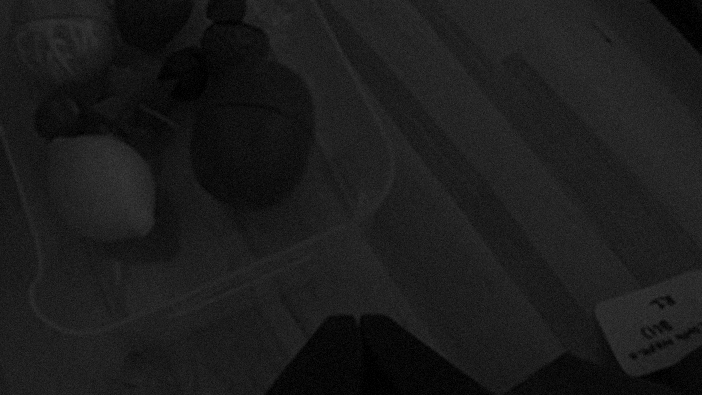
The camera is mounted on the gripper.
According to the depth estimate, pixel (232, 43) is 13.9 inches from the camera.
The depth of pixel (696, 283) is 14.2 inches.
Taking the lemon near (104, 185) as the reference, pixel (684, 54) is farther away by 3.7 inches.
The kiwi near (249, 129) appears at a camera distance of 12.4 inches.
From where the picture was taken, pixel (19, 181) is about 13.7 inches away.
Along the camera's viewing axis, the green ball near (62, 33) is 13.5 inches out.
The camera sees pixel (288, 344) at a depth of 13.6 inches.
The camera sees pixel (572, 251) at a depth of 14.5 inches.
